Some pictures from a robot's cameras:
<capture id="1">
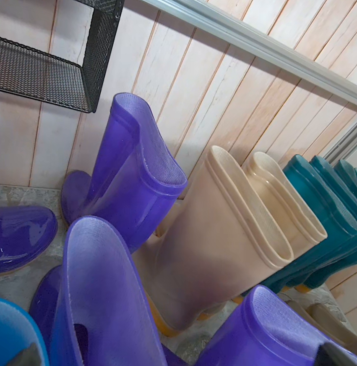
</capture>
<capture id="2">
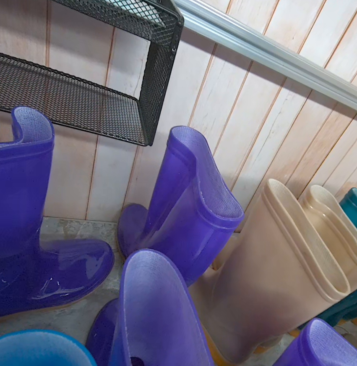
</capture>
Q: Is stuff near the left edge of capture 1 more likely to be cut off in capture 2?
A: No.
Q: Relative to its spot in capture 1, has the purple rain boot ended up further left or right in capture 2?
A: Right.
